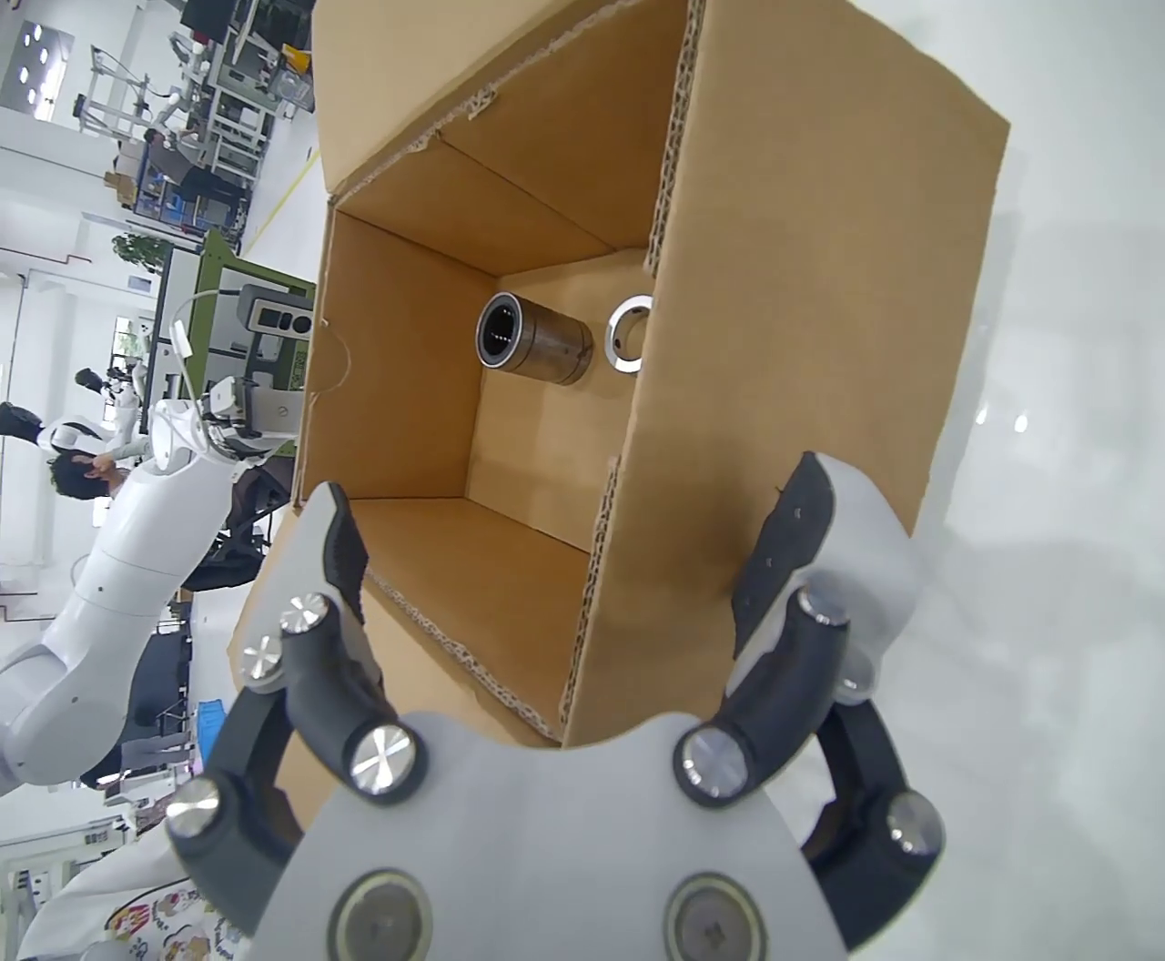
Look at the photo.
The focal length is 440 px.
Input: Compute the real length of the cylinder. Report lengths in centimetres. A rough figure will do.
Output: 8
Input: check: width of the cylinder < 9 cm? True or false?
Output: true
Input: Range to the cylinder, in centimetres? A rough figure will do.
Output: 28
